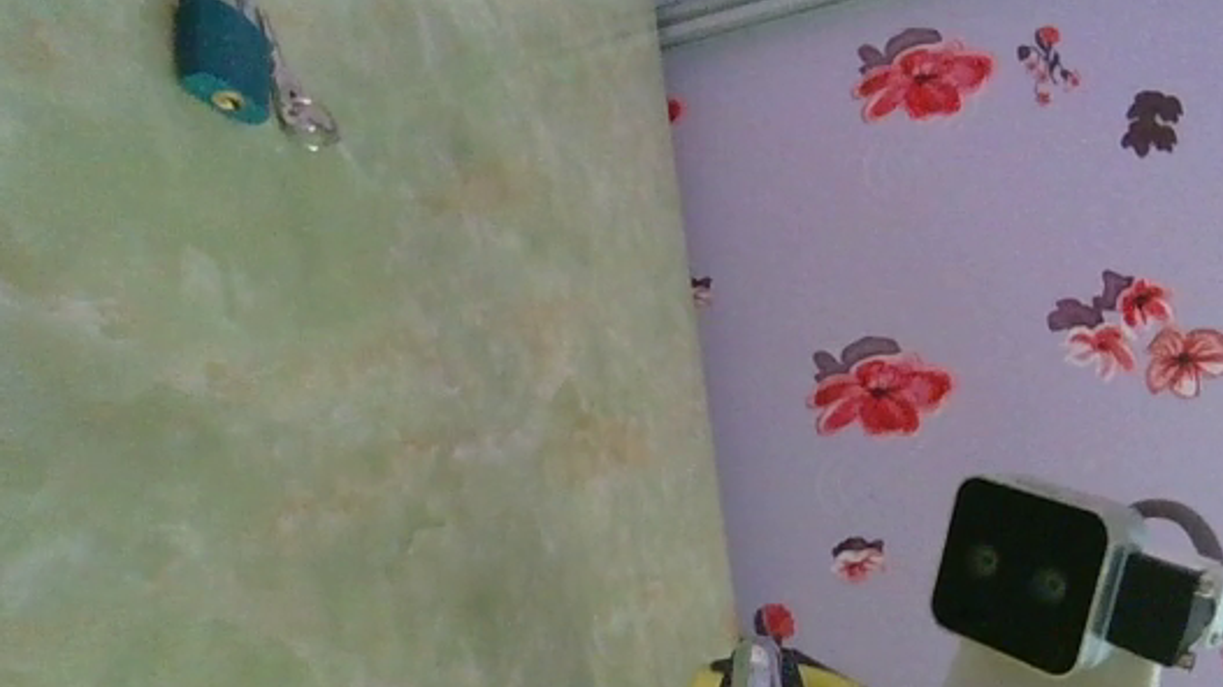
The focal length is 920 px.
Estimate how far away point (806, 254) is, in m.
0.786
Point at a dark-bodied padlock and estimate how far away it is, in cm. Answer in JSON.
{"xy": [223, 54], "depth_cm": 23.3}
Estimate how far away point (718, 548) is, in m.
0.682
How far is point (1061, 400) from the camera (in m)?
0.728
